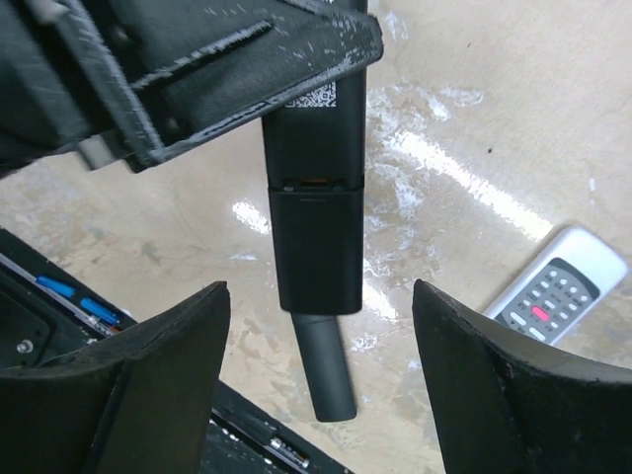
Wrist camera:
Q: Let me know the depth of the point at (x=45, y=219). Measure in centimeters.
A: About 37.6 centimeters.
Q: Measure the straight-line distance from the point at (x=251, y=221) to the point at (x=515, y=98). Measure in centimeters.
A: It comes to 23.2 centimeters.
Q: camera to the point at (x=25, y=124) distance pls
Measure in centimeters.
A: About 13.8 centimeters from the camera.
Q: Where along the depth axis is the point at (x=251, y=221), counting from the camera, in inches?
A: Its depth is about 13.4 inches.
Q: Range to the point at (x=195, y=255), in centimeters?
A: The depth is 35.5 centimeters.
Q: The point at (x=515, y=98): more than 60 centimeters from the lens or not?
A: No
